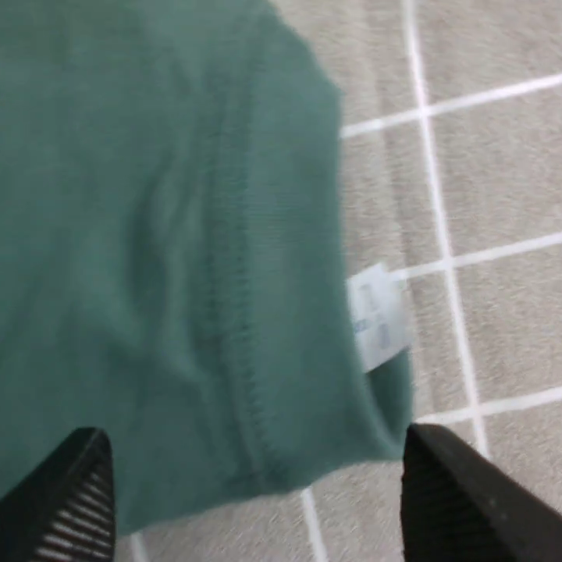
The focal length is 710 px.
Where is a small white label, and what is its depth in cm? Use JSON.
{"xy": [378, 317], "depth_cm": 18.5}
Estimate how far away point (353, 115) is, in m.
0.183
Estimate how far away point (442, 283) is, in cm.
18.6
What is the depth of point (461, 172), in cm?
18.4
